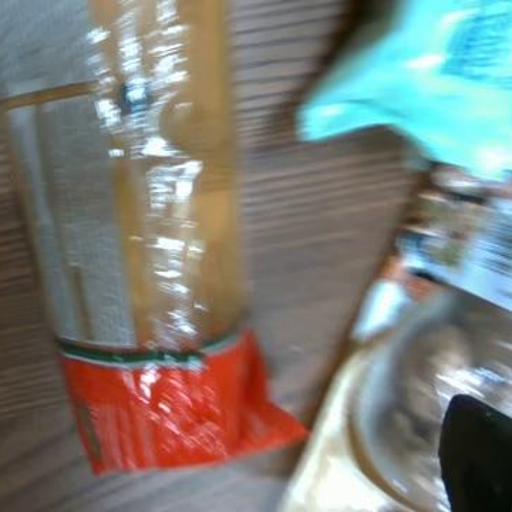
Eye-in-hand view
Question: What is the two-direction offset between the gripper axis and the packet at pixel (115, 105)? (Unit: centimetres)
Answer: Left 2.0 cm, up 5.3 cm.

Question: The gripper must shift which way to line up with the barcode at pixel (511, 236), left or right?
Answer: Right.

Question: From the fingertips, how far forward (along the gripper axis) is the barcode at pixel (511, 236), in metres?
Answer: 0.090 m.

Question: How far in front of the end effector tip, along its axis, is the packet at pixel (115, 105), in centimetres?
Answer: 6.2 cm.

